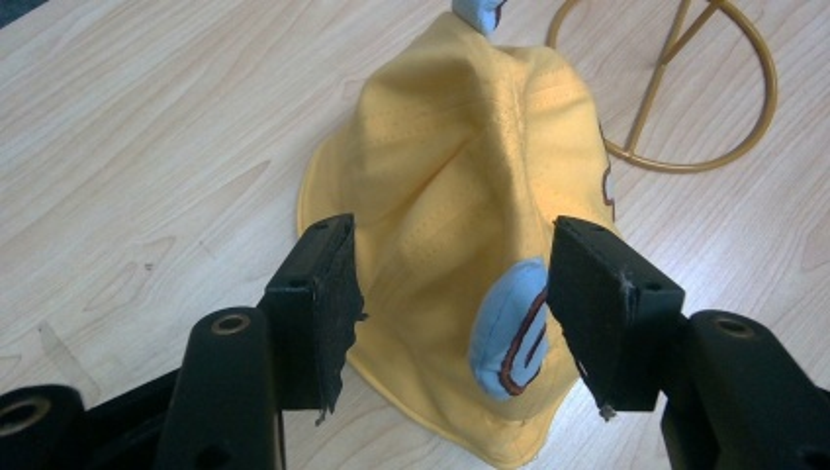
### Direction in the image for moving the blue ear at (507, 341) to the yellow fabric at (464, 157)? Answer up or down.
up

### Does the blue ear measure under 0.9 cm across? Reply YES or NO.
NO.

